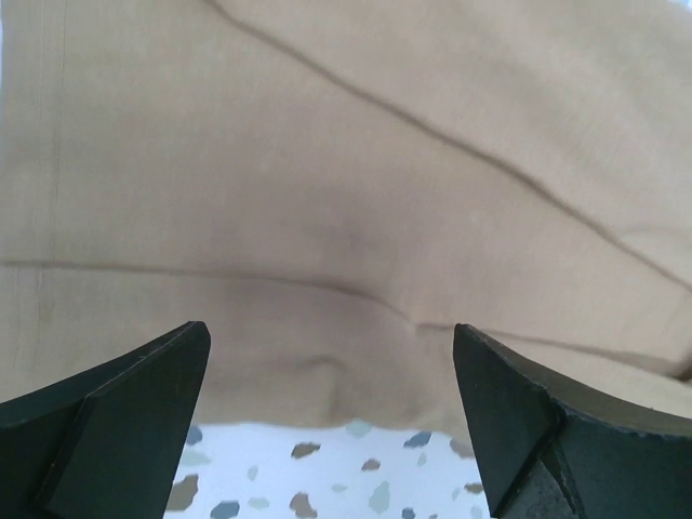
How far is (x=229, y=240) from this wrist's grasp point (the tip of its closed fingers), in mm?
70

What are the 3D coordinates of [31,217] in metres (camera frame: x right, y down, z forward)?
(-0.133, -0.019, 0.172)

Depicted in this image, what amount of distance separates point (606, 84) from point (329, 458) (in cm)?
23.2

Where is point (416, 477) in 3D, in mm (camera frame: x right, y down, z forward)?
(36, 120, 235)

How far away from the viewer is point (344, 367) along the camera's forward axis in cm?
21.1

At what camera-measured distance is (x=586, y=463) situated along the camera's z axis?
6.7 centimetres

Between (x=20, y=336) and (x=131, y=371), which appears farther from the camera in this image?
(x=20, y=336)

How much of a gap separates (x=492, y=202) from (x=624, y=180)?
72 millimetres

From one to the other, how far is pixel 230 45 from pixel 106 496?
160 mm

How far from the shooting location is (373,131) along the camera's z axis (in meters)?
0.187

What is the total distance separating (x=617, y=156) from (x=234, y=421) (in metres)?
0.232

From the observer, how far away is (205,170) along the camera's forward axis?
0.179 metres

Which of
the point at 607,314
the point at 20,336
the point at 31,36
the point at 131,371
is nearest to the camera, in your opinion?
the point at 131,371

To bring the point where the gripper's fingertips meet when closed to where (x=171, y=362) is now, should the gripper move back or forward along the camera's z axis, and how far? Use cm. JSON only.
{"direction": "back", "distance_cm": 3.2}

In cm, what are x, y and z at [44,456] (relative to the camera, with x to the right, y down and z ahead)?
(-5.0, 3.2, 6.8)

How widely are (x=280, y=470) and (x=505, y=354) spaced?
0.158m

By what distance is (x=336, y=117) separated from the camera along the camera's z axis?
0.183 m

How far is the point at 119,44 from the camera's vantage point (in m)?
0.163

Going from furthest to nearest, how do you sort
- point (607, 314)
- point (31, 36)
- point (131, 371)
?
point (607, 314), point (31, 36), point (131, 371)

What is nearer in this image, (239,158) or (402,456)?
(239,158)

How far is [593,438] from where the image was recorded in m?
0.065

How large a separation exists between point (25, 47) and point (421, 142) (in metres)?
0.161

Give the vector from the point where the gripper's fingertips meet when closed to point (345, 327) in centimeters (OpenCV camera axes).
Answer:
(0.4, 0.7, 5.8)

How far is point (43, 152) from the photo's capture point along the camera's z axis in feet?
0.550

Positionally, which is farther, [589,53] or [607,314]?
[607,314]

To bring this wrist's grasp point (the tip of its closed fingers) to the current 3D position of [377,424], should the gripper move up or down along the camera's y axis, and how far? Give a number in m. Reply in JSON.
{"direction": "down", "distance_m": 0.061}

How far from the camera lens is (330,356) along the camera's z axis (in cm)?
20.9
